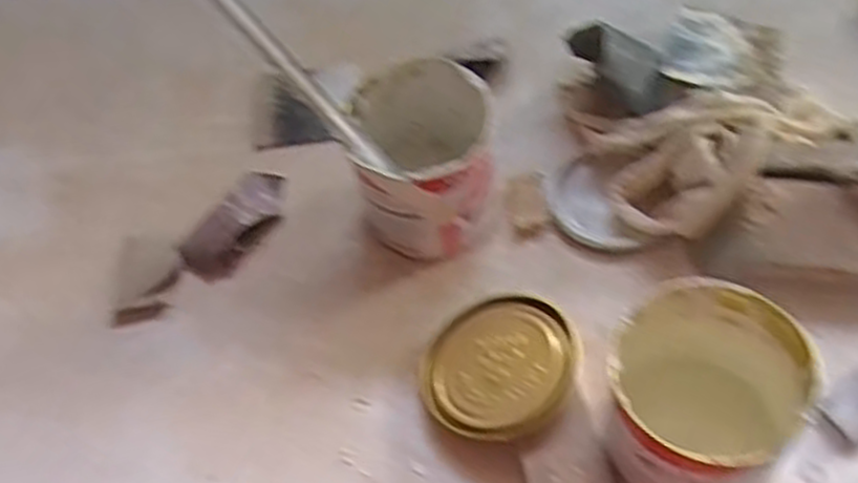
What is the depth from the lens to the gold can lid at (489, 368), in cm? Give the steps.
Edges: (419, 368), (578, 368)
Real size parallel to the image plane ≈ 10.6 cm
Apparent size = 578 − 419 = 159 px
Focal length ≈ 830 px
Depth = focal length × real size ÷ apparent size = 830 × 10.6 ÷ 159 = 55.3 cm
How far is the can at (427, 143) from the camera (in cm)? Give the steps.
Edges: (422, 58), (422, 260)
Real size parallel to the image plane ≈ 14.8 cm
Apparent size = 260 − 58 = 202 px
Depth = focal length × real size ÷ apparent size = 830 × 14.8 ÷ 202 = 60.8 cm
